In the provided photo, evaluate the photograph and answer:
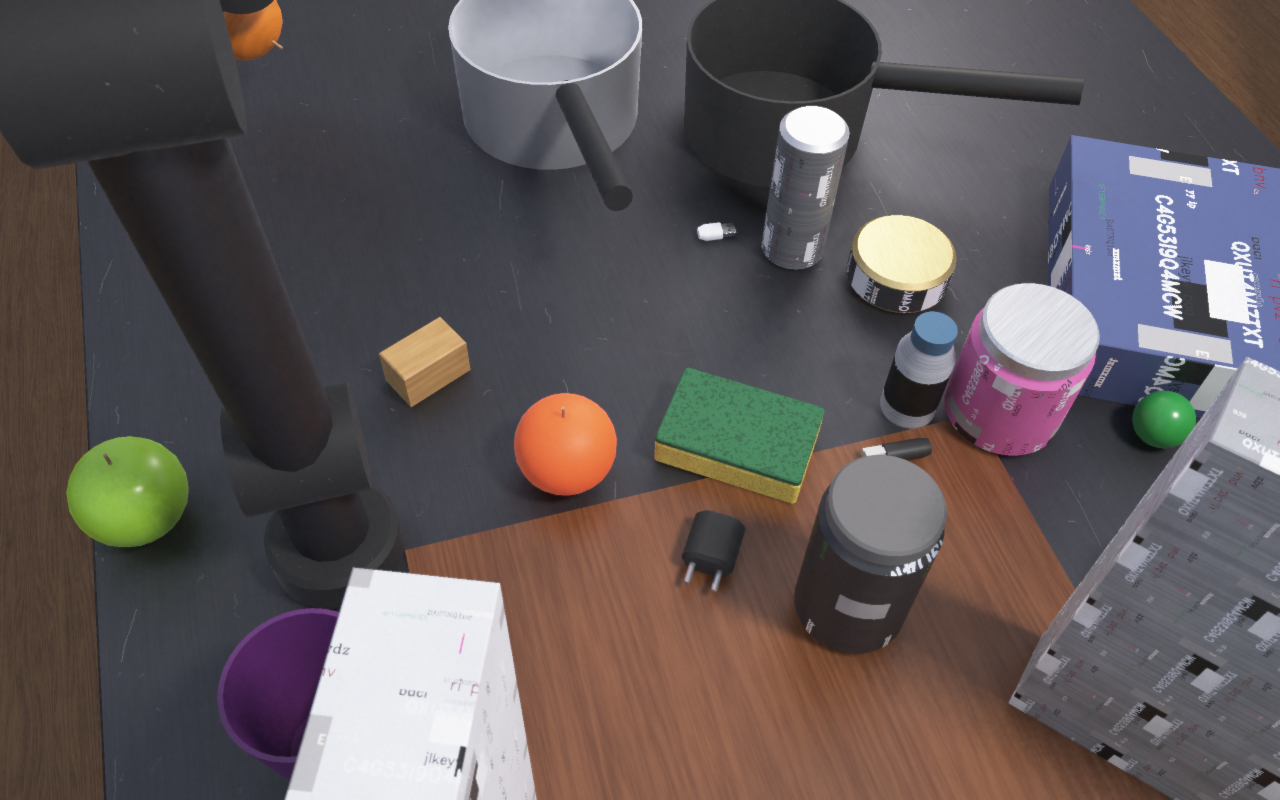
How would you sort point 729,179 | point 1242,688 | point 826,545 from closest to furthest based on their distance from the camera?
point 1242,688 < point 826,545 < point 729,179

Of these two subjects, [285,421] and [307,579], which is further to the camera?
[307,579]

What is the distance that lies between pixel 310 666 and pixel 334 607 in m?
0.075

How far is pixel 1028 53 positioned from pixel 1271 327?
0.425 m

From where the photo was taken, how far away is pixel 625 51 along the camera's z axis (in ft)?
3.430

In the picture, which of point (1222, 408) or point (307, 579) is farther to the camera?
point (307, 579)

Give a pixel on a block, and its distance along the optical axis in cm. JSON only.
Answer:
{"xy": [425, 361], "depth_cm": 82.5}

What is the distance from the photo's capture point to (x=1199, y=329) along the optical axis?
0.826 metres

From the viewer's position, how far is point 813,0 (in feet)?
3.351

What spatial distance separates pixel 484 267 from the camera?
931mm

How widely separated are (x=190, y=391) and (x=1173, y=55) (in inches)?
38.89

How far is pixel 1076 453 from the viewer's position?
32.73 inches

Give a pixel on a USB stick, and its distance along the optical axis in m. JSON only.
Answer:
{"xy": [716, 231], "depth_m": 0.949}

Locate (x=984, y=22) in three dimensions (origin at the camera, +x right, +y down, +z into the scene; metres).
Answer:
(0.357, -0.392, 1.153)

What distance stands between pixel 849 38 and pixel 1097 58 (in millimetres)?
287

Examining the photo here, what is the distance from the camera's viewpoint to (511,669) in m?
0.477

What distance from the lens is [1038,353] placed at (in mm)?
750

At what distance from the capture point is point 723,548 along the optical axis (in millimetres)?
749

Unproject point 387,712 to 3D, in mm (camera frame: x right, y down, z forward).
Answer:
(-89, 110, 390)
